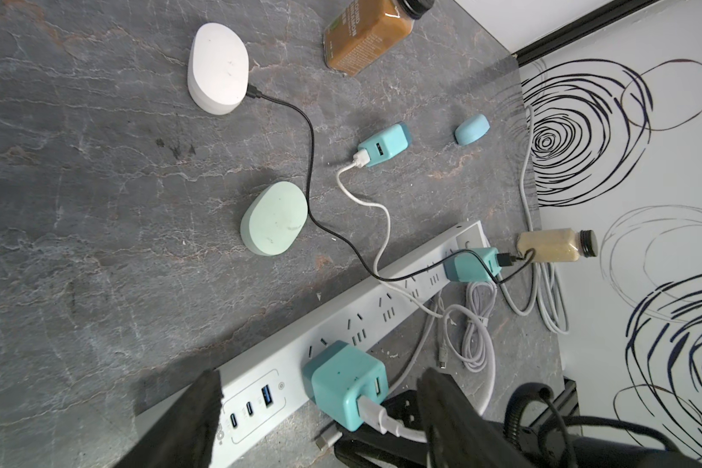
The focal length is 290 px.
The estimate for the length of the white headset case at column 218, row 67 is 2.5 inches.
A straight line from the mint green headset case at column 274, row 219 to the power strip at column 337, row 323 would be 3.7 inches long.
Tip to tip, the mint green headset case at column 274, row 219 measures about 2.4 inches.
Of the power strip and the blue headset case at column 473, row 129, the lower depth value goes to the power strip.
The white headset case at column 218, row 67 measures 1.7 inches across.
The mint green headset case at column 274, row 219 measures 1.7 inches across.
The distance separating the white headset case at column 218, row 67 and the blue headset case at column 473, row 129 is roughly 14.9 inches.
